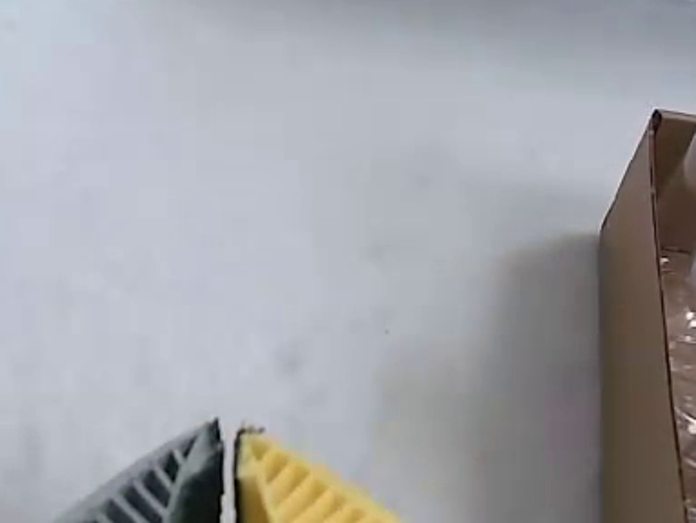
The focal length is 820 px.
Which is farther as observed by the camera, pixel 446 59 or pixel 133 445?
pixel 446 59

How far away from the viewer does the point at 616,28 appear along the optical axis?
1.369 ft

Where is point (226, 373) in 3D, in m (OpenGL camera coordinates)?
(-0.038, -0.035, -0.252)

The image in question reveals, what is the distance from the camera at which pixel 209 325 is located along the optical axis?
26.4 cm

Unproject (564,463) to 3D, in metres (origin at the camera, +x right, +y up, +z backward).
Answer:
(0.063, -0.059, -0.244)

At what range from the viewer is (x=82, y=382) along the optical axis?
9.57 inches

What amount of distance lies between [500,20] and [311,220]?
0.173 metres

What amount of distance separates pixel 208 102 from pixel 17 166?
0.273ft

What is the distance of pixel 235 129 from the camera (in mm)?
333

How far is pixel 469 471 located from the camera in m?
0.240

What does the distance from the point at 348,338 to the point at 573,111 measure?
0.165m

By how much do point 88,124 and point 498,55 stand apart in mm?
190

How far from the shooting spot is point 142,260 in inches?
10.97

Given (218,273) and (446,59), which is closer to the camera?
(218,273)

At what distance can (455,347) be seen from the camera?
269mm

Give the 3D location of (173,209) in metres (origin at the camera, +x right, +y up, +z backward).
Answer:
(-0.064, 0.019, -0.297)

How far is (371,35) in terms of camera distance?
1.282 feet

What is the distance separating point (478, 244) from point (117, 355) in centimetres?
13.4

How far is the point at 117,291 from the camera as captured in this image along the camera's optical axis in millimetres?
268

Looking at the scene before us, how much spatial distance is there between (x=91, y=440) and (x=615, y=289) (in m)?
0.173
